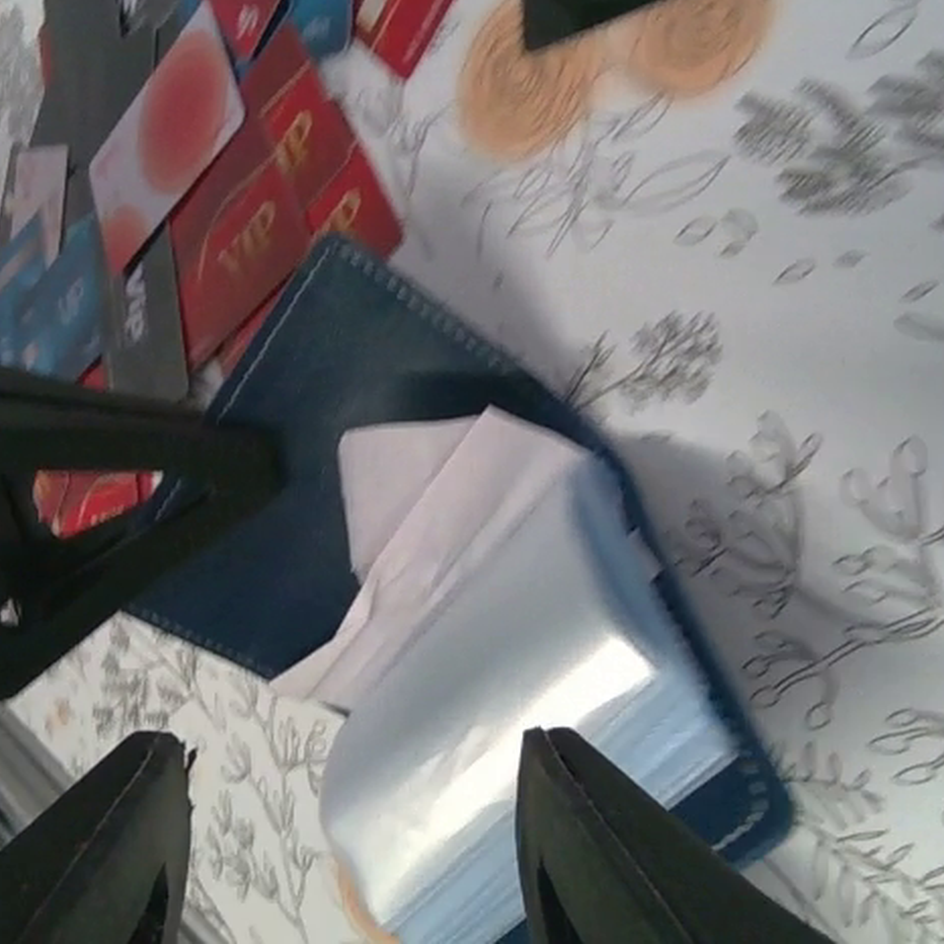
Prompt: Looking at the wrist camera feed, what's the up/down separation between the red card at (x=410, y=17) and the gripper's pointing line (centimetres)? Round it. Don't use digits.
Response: Eight centimetres up

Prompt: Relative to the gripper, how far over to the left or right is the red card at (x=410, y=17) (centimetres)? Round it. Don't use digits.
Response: One centimetre to the right

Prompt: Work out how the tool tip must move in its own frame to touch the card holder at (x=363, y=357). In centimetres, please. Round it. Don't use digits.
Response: Zero centimetres to the left / one centimetre up / eleven centimetres forward

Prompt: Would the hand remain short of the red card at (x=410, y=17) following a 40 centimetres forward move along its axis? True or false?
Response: False

